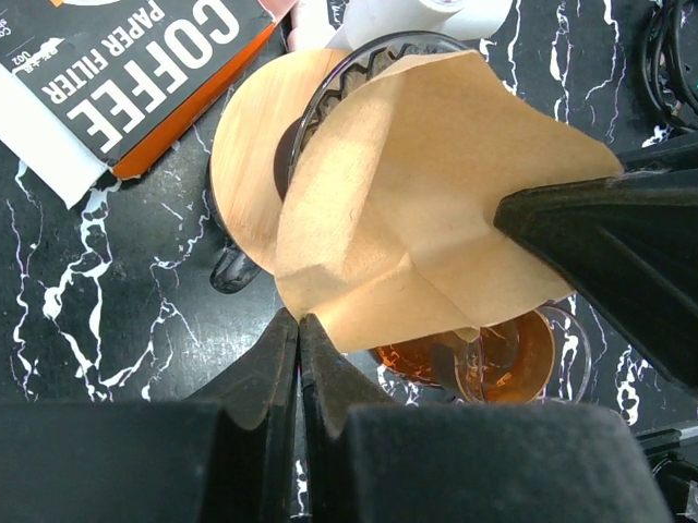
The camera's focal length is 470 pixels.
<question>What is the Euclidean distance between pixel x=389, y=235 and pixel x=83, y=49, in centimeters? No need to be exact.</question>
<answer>20 centimeters</answer>
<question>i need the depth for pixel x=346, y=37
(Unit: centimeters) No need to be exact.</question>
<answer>22 centimeters</answer>
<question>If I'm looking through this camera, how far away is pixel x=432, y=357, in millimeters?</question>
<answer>303 millimeters</answer>
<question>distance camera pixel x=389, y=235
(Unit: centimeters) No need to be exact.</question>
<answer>16 centimeters</answer>
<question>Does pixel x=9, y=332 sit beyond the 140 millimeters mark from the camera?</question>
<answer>yes</answer>
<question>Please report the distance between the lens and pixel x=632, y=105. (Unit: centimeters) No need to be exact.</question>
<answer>44 centimeters</answer>
